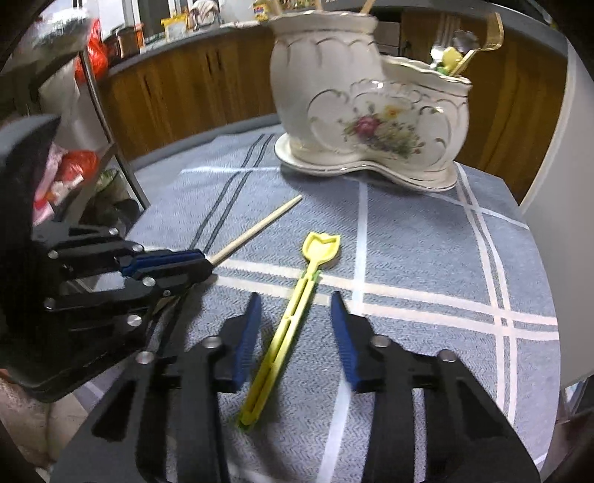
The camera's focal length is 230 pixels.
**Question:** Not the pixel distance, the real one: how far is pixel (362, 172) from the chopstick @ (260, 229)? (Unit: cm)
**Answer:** 12

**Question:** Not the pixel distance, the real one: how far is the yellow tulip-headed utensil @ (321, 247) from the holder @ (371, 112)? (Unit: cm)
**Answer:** 11

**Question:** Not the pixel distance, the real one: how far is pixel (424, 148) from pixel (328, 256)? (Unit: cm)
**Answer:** 11

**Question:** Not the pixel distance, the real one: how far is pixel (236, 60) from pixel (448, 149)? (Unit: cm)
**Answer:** 144

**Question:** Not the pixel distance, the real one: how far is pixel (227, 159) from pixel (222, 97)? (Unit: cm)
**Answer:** 131

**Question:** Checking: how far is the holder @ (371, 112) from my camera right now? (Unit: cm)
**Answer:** 14

